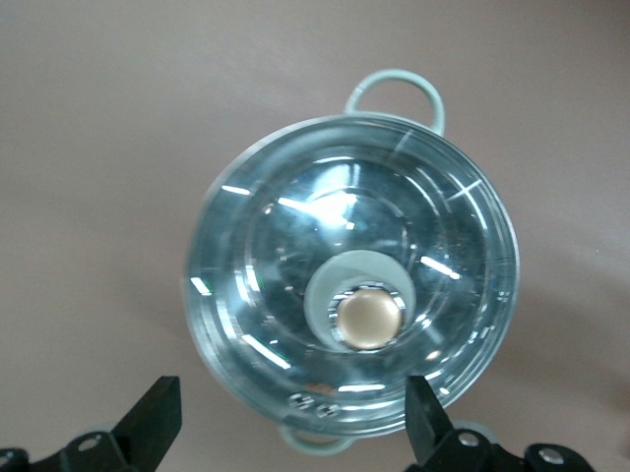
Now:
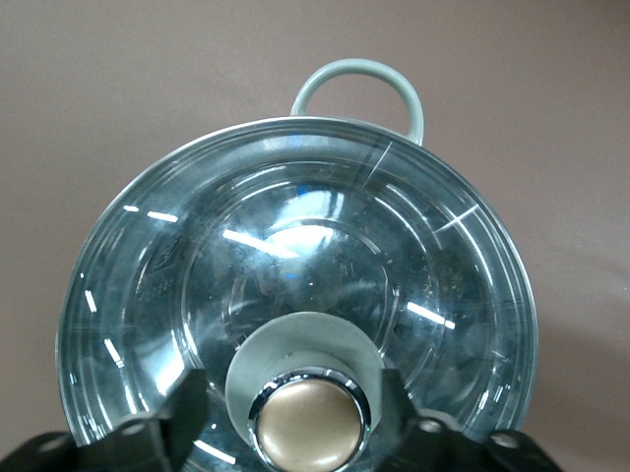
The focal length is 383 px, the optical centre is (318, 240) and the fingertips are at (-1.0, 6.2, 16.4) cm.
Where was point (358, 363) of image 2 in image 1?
[397, 284]
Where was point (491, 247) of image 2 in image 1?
[489, 212]
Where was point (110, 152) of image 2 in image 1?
[182, 130]
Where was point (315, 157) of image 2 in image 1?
[358, 143]
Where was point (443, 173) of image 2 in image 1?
[456, 156]
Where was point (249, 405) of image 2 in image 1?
[326, 309]
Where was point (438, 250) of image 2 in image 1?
[448, 214]
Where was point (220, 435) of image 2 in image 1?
[280, 346]
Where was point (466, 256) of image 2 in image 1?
[469, 219]
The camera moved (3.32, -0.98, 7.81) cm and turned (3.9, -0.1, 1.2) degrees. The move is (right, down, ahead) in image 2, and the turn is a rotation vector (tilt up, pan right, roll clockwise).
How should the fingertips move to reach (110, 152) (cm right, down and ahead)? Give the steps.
Same point in image 1: (182, 130)
Lens distortion: small
Without the rotation = (182, 130) rotated by (-3.9, 0.1, -1.2) degrees = (183, 161)
Shift in x = 183 - 110 = 73 px
Pixels from centre = 183 - 318 = -135 px
Depth = (focal length × move right - pixels from centre × move ahead) / shift = (383 × 3.32 - (-135) × 7.81) / 73 = (1271.56 - (-1054.35)) / 73 = 2325.91 / 73 = 31.9 cm
Right of the camera = (x - centre x) × depth / focal length = (110 - 318) × 31.9 / 383 = -17.3 cm
Down from the camera = (y - centre y) × depth / focal length = (152 - 240) × 31.9 / 383 = -7.3 cm
Offset = (right, down, depth) - fingertips = (-17.3, -7.3, 31.9) - (-1.0, 6.2, 16.4) = (-16.3, -13.5, 15.5) cm
Would the fingertips close on that exact spot? no
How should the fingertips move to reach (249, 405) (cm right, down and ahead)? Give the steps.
Same point in image 1: (326, 309)
Lens distortion: small
Without the rotation = (326, 309) rotated by (-3.9, 0.1, -1.2) degrees = (329, 336)
Shift in x = 329 - 249 = 80 px
Pixels from centre = 329 - 318 = 11 px
Depth = (focal length × move right - pixels from centre × move ahead) / shift = (383 × 3.32 - 11 × 7.81) / 80 = (1271.56 - 85.91) / 80 = 1185.65 / 80 = 14.8 cm
Right of the camera = (x - centre x) × depth / focal length = (249 - 318) × 14.8 / 383 = -2.7 cm
Down from the camera = (y - centre y) × depth / focal length = (405 - 240) × 14.8 / 383 = 6.4 cm
Offset = (right, down, depth) - fingertips = (-2.7, 6.4, 14.8) - (-1.0, 6.2, 16.4) = (-1.7, 0.2, -1.6) cm
Would the fingertips close on that exact spot? yes
